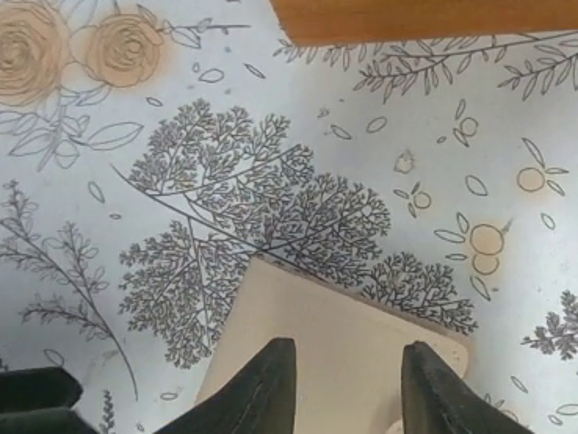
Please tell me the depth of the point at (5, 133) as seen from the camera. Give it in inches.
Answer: 10.0
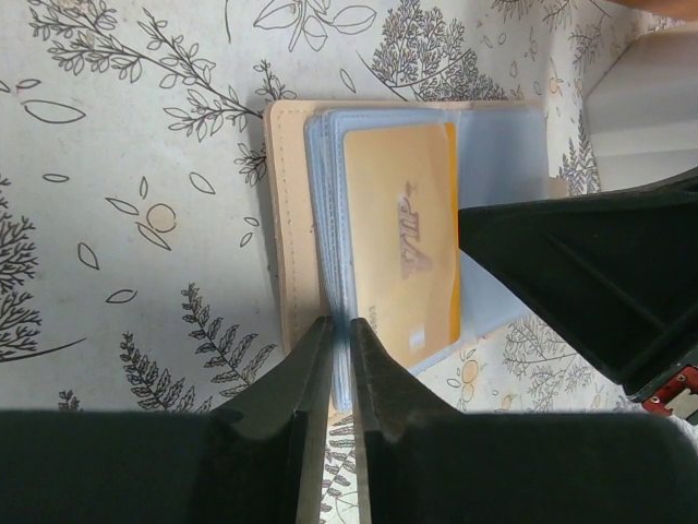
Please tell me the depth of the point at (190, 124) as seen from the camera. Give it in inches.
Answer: 4.7
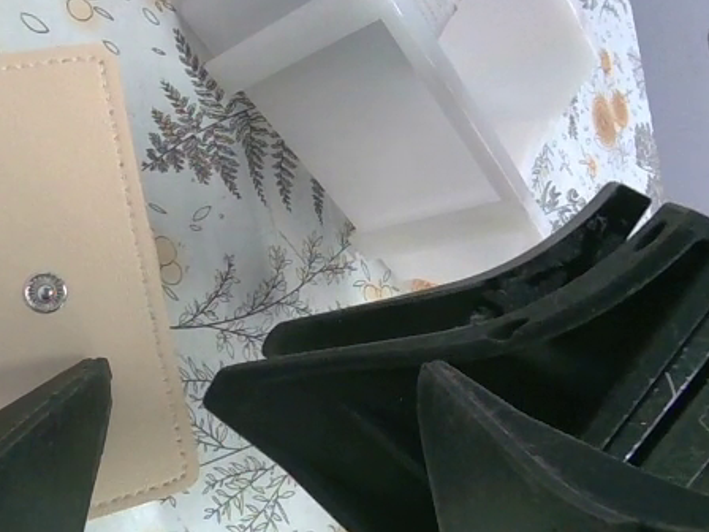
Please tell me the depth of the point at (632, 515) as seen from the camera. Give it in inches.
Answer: 2.8
